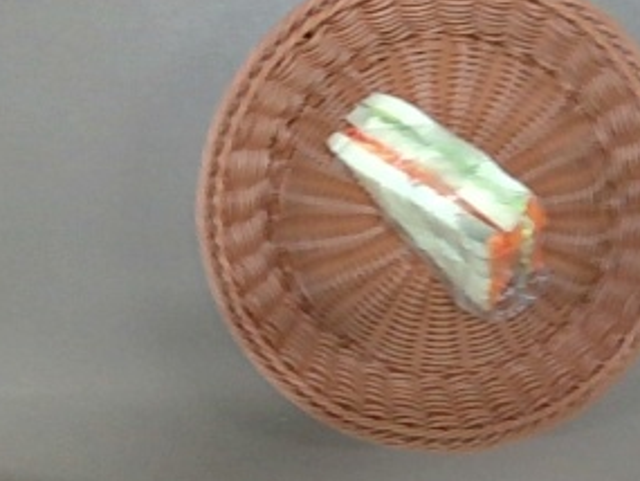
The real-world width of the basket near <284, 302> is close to 29.2 cm.
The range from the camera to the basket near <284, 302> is 55.8 cm.
